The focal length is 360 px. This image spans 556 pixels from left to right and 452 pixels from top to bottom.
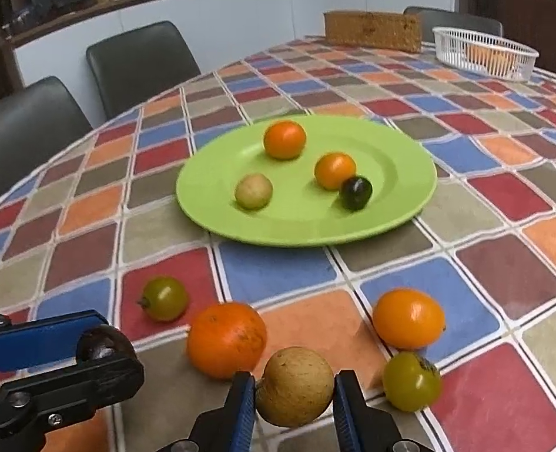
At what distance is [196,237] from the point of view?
0.27m

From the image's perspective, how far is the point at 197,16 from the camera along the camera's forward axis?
1.27 meters

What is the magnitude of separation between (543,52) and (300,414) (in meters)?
2.47

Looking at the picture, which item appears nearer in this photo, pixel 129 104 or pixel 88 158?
pixel 88 158

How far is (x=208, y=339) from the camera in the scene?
0.16 m

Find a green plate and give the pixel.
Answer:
(399,206)

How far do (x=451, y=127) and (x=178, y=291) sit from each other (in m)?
0.37

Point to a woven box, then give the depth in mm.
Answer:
[371,29], 824 mm

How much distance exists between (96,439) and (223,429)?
121 mm

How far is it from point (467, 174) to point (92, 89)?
1.08m

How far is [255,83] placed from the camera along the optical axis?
615mm

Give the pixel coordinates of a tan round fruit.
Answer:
(294,386)

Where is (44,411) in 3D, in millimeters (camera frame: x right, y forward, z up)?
(-71, 82, -52)

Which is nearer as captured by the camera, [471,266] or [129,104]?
[471,266]

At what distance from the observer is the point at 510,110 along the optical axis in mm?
468

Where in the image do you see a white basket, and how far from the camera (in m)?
[485, 49], 0.603 m

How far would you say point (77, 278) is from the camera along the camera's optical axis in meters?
0.25

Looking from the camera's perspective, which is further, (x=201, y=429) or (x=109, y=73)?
(x=109, y=73)

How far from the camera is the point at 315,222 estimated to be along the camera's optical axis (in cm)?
25.4

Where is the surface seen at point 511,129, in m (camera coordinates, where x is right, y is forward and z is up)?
(0.306, 0.403, 0.141)

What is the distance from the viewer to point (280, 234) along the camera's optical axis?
0.764 feet
